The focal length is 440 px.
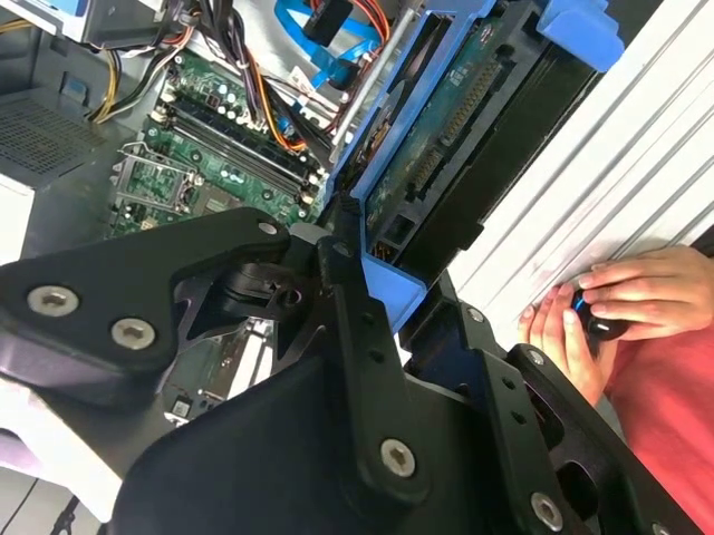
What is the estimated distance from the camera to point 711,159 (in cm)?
42.4

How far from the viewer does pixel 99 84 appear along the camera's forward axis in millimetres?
396

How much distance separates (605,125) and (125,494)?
0.47m

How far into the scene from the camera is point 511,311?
0.52 meters

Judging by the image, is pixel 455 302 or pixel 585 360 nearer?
pixel 455 302

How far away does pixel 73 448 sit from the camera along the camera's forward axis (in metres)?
0.06

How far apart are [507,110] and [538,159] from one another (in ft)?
1.19

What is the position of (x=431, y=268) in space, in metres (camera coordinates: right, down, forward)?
(0.022, 0.001, 0.125)

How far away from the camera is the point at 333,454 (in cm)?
6.7

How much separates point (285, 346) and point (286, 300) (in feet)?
0.04

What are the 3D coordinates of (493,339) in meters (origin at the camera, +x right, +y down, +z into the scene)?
(0.037, 0.020, 0.118)

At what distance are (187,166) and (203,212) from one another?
0.161ft

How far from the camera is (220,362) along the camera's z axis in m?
0.46

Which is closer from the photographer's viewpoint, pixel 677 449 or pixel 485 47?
pixel 485 47

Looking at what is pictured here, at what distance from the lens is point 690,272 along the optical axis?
1.399 ft

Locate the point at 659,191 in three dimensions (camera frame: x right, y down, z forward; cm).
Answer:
(30.7, -7.5, 44.1)

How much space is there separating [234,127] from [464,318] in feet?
1.10

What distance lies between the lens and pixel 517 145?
106mm

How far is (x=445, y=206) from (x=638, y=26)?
0.19 metres

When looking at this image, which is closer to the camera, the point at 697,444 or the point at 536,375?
the point at 536,375

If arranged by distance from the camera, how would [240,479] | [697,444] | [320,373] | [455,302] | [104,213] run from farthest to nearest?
[697,444] → [104,213] → [455,302] → [320,373] → [240,479]

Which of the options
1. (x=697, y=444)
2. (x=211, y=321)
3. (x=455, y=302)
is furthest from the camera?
(x=697, y=444)

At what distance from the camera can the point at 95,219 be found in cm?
42.4
